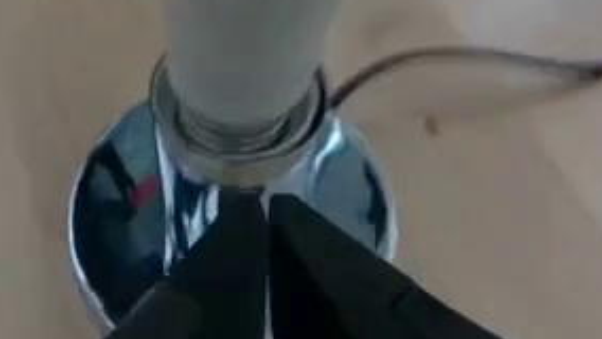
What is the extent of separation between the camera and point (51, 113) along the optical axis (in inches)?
9.32

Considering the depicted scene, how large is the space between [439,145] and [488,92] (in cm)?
3.2

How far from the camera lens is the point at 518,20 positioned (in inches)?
11.30

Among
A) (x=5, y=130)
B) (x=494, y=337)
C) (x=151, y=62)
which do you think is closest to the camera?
(x=494, y=337)

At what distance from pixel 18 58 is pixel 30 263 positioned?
0.084m

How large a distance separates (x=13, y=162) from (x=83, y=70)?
0.045 m

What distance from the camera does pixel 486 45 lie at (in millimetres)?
278

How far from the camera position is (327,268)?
0.272ft

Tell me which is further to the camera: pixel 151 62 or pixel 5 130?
pixel 151 62

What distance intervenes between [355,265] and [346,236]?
0.010 meters

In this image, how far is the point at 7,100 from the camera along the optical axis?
0.237 m

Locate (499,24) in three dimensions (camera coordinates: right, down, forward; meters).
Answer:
(0.077, -0.058, 0.285)

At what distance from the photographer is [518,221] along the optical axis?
0.238 meters

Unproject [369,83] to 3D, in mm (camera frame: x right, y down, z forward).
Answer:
(25, -32, 261)

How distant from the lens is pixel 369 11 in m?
0.281

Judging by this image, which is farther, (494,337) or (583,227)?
(583,227)

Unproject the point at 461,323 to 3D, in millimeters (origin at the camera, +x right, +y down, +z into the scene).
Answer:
(15, 15, 72)

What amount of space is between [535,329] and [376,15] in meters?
0.129

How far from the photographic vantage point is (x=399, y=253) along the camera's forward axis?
226 millimetres

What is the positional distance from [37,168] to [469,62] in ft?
0.534

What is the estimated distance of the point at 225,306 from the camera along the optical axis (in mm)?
71

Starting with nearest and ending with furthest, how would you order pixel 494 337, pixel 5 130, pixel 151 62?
pixel 494 337
pixel 5 130
pixel 151 62
